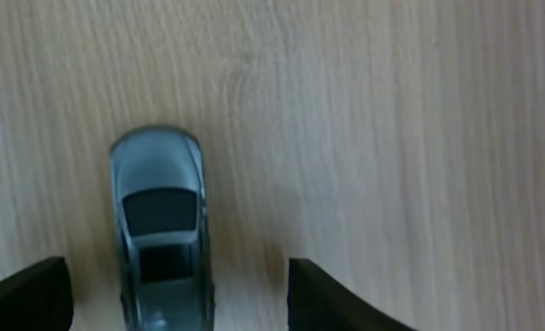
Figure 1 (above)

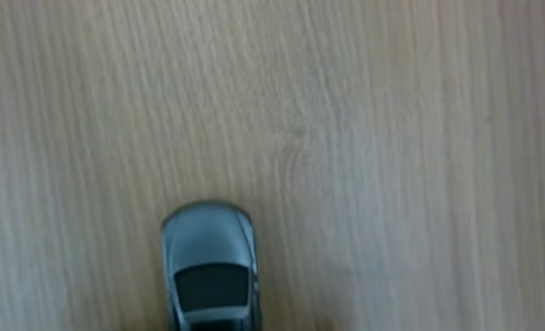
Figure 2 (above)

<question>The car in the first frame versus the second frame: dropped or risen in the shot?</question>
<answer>risen</answer>
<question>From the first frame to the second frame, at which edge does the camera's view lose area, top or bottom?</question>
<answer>bottom</answer>
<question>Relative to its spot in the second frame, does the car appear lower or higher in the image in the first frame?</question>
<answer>higher</answer>
